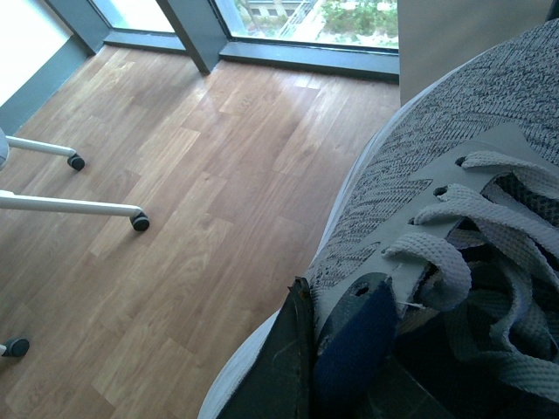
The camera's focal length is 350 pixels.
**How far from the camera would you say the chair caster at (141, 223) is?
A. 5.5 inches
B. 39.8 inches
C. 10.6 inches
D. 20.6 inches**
B

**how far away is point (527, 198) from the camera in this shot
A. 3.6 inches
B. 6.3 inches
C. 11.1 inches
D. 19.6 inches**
A

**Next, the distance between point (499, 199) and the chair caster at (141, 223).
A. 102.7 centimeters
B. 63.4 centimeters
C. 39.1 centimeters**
A

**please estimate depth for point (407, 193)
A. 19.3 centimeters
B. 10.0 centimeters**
B

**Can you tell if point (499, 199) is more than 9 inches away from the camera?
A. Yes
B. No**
B

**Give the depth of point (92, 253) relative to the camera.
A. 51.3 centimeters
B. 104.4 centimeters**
B

